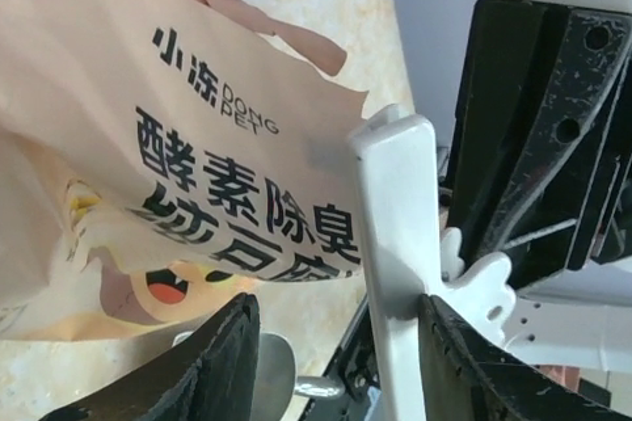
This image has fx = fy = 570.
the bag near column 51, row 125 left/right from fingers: left by 2.7 inches
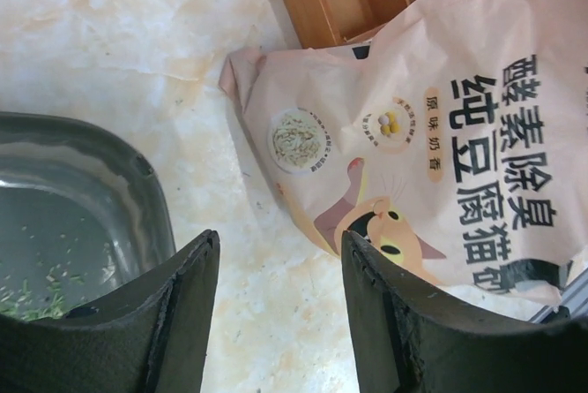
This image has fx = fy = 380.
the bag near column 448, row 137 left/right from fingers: right by 3.9 inches
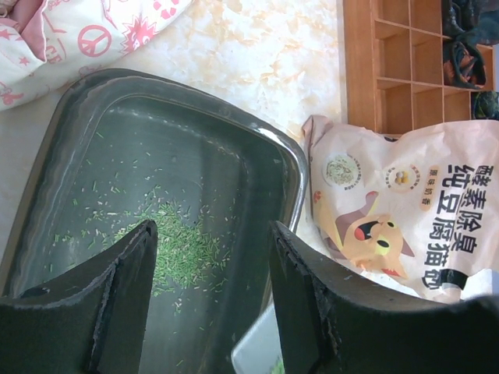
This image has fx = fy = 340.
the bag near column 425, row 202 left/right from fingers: right by 9.5 inches
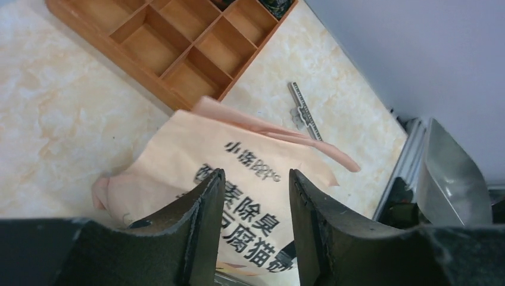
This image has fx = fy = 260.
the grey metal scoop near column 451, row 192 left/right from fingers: right by 8.0 inches
